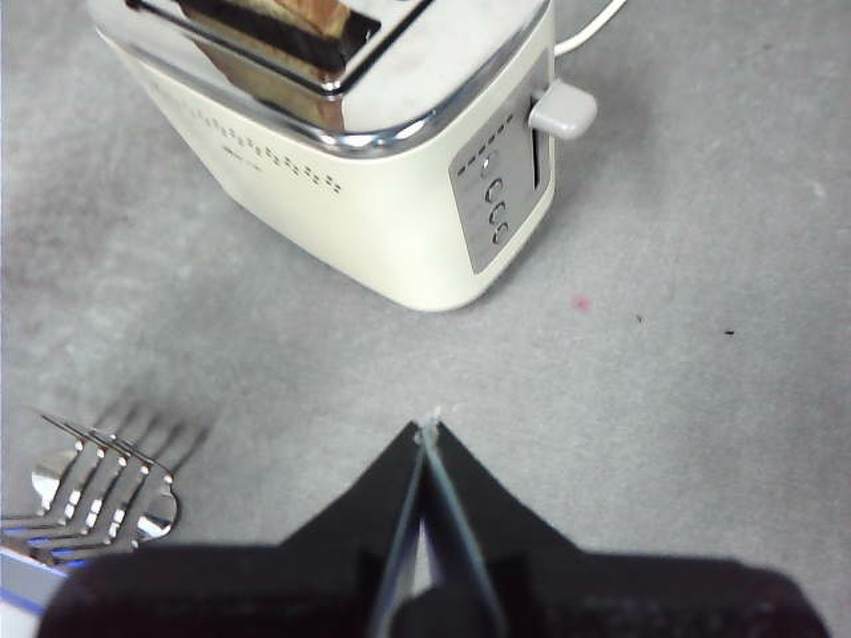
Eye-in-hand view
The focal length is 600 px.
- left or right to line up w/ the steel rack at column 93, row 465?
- Left.
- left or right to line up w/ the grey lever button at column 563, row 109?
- Right.
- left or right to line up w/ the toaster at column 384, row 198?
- Left.
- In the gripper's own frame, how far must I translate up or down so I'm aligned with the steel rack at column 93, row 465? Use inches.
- 6.8 inches down.
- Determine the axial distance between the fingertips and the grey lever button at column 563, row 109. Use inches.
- About 8.0 inches.
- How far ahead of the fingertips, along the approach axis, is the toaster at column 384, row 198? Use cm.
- About 16.9 centimetres.
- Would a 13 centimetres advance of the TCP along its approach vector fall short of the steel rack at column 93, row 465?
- Yes.
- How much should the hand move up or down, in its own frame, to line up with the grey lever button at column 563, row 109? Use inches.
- 2.4 inches up.
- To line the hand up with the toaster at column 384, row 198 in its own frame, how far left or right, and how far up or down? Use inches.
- 0.9 inches left, then 0.9 inches up.
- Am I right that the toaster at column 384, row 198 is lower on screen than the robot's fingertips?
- No.
